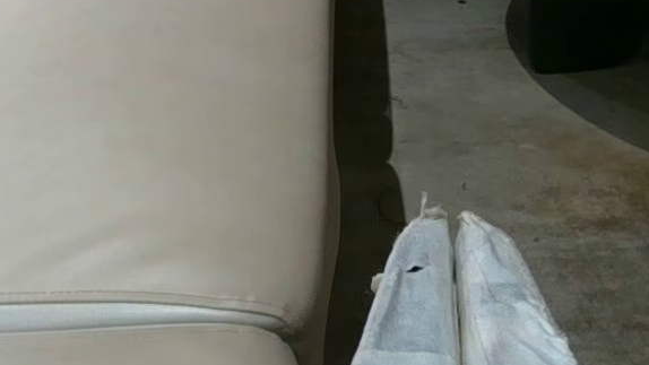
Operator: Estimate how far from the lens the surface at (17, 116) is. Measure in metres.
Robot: 0.58 m.
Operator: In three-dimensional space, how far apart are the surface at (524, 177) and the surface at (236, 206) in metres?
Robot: 0.83 m.
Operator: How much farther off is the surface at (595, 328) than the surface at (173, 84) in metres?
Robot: 0.34 m.
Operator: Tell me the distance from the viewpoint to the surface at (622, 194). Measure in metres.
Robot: 1.19 m.
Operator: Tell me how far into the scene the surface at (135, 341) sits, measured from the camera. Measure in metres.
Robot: 0.41 m.
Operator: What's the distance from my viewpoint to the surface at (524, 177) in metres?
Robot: 1.23 m.
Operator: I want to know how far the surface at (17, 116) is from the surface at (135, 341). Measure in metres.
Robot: 0.26 m.
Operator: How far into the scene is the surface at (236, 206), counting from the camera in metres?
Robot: 0.50 m.
